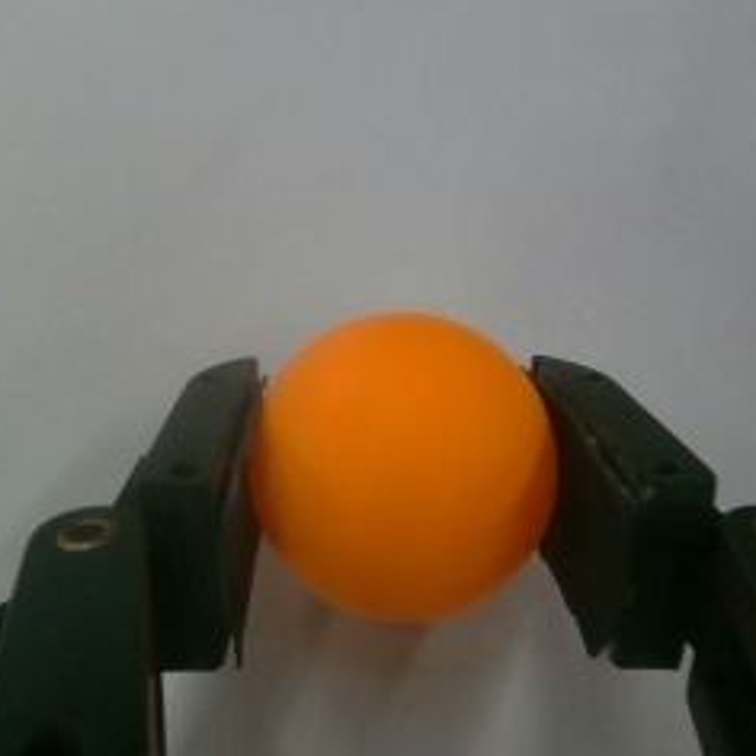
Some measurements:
Please work out how wide the orange ball is. Use inches. Tell me briefly. It's about 1.3 in across.
Estimate the camera's range to the orange ball. Use inches. Tell me briefly. It's about 2.7 in away.
